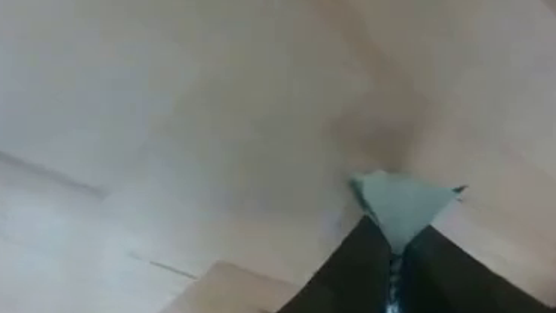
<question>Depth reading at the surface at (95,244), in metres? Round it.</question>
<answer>0.11 metres.</answer>
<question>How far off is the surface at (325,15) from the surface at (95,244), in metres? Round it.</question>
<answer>0.07 metres.</answer>
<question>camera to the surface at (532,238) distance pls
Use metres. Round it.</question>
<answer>0.12 metres.</answer>
